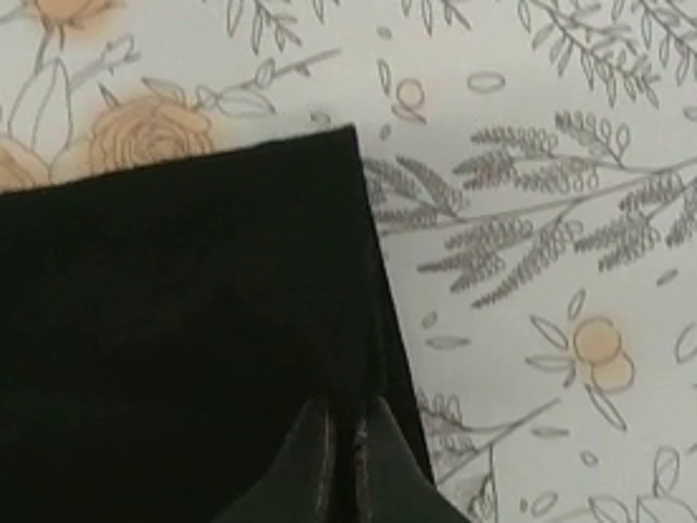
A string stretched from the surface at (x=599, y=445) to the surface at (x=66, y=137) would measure 13.4 centimetres.
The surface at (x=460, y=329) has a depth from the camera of 21.7 centimetres.
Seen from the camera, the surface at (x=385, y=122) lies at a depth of 21.5 centimetres.
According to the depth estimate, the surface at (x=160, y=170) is 21.0 centimetres from the camera.
